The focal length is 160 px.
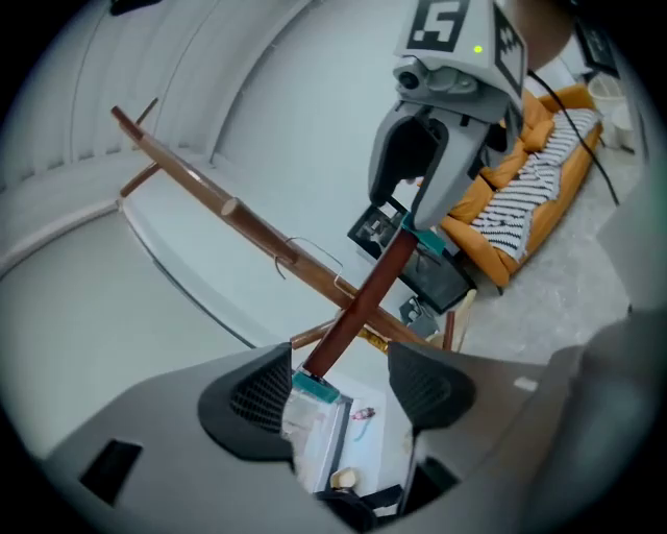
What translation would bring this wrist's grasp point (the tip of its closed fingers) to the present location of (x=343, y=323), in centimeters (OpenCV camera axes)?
(0.1, 0.7, 5.1)

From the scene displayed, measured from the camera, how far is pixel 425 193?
0.348 ft

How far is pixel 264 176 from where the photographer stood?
1311mm

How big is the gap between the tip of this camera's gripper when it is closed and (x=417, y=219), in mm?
110

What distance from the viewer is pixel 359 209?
131.3 centimetres

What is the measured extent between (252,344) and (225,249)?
21.29 inches

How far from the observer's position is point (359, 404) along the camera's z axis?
2.576ft

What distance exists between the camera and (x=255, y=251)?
0.912 metres

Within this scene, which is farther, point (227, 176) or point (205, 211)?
point (227, 176)

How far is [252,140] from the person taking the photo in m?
1.173

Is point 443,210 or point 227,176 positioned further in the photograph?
point 227,176

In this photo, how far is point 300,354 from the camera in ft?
2.227

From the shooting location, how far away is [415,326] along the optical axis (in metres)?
1.130

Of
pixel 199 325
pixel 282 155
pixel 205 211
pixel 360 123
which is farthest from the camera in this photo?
pixel 282 155

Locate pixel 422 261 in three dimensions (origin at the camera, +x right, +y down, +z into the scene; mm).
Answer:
(602, -40, 1004)

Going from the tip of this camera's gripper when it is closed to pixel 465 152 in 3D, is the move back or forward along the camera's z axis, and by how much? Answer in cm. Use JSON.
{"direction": "back", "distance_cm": 3.4}

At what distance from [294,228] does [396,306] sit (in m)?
1.189

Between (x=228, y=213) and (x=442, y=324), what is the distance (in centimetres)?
145.0

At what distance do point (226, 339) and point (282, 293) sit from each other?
0.382 meters

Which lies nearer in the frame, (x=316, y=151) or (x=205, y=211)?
(x=205, y=211)

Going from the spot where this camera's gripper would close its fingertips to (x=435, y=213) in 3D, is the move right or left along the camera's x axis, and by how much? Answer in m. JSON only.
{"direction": "right", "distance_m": 0.069}

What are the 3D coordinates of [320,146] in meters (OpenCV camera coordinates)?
(-0.125, -1.019, 1.136)

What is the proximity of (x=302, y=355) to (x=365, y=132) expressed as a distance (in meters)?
1.597

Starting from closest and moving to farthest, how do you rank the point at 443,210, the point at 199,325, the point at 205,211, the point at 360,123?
the point at 443,210
the point at 199,325
the point at 205,211
the point at 360,123

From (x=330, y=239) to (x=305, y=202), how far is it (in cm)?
40.9

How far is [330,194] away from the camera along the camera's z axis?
130.0 cm

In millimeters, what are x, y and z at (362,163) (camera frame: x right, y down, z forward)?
(221, -855, 1148)
